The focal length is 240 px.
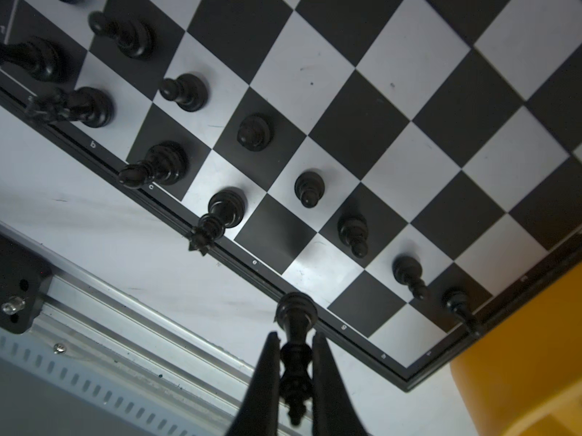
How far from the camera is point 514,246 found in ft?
0.440

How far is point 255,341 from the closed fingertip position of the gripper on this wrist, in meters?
0.115

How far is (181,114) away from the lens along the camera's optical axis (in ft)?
0.401

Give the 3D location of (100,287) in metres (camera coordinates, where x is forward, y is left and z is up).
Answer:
(0.193, 0.147, -0.050)

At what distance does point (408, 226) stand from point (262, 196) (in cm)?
8.2

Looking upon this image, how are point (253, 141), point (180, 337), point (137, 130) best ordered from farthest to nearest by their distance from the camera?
point (180, 337) → point (137, 130) → point (253, 141)

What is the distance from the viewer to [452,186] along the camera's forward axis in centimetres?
12.5

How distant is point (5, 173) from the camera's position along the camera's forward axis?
0.534ft

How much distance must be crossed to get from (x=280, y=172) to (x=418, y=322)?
124 millimetres

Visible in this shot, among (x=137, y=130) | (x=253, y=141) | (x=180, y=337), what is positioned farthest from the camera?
(x=180, y=337)

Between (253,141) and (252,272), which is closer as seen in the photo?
(253,141)

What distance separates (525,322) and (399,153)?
0.386 ft

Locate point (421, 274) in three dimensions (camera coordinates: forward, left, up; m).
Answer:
(0.138, -0.073, -0.029)

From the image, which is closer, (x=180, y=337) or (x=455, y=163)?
(x=455, y=163)

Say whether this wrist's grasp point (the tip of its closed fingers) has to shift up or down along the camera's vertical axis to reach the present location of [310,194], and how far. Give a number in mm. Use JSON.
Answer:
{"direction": "up", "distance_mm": 56}

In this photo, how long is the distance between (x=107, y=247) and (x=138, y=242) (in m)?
0.024

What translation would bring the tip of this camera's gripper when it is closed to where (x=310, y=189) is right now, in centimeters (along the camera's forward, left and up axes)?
(1.6, -0.9, 5.8)

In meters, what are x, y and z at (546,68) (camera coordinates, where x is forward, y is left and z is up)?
(0.104, -0.114, 0.062)

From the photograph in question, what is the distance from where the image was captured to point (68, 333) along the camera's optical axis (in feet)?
0.683

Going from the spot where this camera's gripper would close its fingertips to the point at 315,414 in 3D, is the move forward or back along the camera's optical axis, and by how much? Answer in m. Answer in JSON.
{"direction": "back", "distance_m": 0.032}

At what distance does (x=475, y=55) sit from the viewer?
0.104m

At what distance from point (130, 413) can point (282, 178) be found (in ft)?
0.868

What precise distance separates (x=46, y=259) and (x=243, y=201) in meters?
0.171

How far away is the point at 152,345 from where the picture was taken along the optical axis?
0.688 feet

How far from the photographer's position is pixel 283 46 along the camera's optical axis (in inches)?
4.28

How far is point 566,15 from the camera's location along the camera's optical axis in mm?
97
